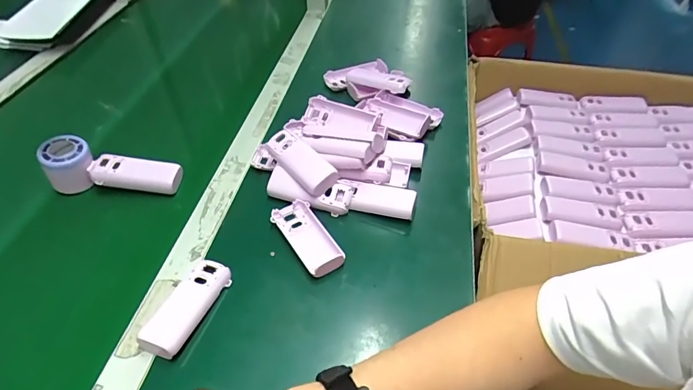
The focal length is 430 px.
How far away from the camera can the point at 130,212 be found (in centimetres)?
54.6

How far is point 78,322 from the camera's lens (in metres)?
0.55

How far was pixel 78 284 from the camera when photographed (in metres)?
0.55

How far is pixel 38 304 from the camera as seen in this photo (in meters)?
0.53

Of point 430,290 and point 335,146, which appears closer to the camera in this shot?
point 430,290

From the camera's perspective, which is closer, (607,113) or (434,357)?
(434,357)

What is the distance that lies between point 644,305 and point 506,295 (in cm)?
11.2

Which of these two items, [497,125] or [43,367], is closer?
[43,367]

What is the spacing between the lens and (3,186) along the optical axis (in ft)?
1.74

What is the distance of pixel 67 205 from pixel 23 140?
0.398ft

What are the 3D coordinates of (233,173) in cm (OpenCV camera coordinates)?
(-15.2, -3.0, 57.6)

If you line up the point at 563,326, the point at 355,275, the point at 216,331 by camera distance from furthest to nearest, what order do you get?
the point at 355,275
the point at 216,331
the point at 563,326

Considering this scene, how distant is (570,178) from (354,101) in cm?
34.9

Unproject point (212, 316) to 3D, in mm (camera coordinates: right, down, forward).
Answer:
(-137, 123, 436)

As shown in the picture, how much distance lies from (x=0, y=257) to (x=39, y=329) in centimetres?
9.9

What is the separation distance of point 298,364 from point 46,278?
1.173 feet

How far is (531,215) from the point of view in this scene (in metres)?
0.59

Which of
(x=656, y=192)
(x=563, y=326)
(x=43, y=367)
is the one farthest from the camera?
(x=656, y=192)

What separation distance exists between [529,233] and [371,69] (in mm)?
356

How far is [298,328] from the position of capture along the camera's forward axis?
0.43 m

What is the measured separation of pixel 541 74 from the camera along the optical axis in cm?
78.4

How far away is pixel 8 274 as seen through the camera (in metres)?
0.52

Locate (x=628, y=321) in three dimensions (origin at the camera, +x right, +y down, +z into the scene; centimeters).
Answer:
(19.4, 8.7, 29.4)
